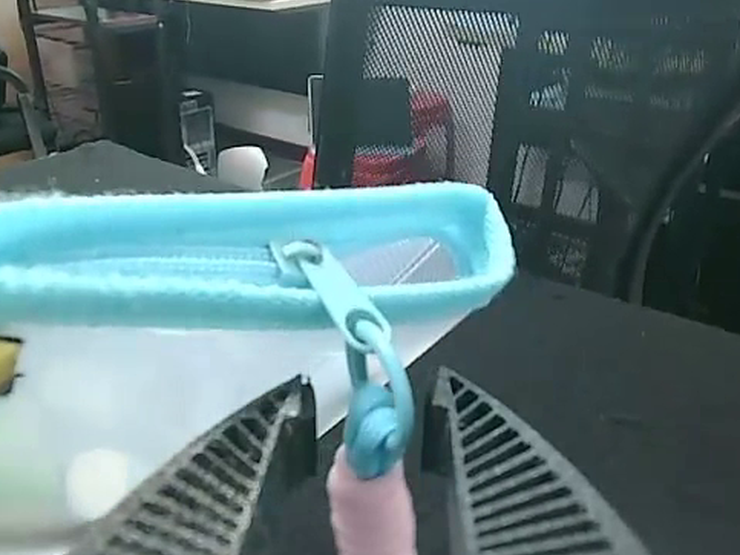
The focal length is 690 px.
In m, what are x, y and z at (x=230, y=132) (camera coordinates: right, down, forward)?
(-0.501, -0.521, 2.494)

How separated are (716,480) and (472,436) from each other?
253 millimetres

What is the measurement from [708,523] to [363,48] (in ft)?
1.678

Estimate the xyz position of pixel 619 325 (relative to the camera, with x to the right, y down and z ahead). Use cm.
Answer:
(14.9, 2.9, 41.3)

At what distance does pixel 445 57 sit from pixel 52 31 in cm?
193.6

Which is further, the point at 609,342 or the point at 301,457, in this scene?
the point at 609,342

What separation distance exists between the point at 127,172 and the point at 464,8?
1.135 ft

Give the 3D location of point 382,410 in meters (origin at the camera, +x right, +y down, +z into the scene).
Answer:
(0.002, 0.024, 0.125)

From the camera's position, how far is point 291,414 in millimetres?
125

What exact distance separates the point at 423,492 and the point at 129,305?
22.3 cm

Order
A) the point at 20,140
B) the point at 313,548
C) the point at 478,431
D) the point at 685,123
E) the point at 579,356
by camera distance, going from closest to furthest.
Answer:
the point at 478,431 < the point at 313,548 < the point at 579,356 < the point at 685,123 < the point at 20,140

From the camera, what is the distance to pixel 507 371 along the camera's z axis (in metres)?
0.375

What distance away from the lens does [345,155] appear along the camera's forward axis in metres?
0.712

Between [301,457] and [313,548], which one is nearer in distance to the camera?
[301,457]

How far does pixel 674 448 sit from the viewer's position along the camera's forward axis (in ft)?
1.081

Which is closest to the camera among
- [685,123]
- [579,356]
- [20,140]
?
[579,356]

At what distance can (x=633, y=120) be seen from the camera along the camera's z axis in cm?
62.9

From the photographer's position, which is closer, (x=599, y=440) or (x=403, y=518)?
(x=403, y=518)

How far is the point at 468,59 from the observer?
2.120ft

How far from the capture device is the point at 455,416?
0.118 metres

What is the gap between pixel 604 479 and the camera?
313 millimetres

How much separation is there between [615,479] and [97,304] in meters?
0.263

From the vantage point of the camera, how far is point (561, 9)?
1.965 ft
